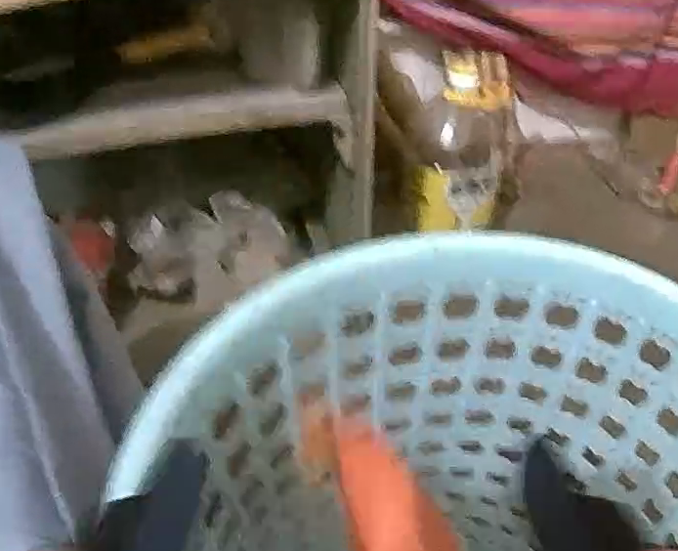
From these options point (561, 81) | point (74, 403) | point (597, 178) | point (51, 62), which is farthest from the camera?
point (597, 178)

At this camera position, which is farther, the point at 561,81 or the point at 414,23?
the point at 561,81

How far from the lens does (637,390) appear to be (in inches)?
9.96

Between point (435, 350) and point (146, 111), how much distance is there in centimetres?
55.9

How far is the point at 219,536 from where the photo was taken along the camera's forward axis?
0.208m

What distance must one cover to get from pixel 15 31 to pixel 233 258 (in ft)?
1.497

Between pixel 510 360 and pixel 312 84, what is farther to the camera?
pixel 312 84

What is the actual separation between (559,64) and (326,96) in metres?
0.688

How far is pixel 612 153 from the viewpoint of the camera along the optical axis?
4.612 feet

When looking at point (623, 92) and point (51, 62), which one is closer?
point (51, 62)

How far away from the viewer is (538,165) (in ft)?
4.461

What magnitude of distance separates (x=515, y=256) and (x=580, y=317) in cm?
4.4

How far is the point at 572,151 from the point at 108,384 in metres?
1.371

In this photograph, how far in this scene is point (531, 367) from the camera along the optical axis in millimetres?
274

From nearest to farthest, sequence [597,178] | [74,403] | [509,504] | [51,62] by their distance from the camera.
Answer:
1. [74,403]
2. [509,504]
3. [51,62]
4. [597,178]

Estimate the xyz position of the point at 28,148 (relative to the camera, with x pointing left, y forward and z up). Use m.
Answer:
(0.380, 0.656, 0.157)

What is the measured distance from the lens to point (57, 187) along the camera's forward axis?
864 millimetres

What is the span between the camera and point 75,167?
2.849ft

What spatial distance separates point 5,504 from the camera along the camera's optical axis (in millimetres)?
162

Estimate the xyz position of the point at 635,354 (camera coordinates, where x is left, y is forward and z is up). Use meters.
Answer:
(-0.133, 0.246, -0.035)

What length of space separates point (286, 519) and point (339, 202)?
0.634 meters

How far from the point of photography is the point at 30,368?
0.748 ft

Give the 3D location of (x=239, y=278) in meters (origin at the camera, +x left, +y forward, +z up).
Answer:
(0.149, 0.894, -0.005)
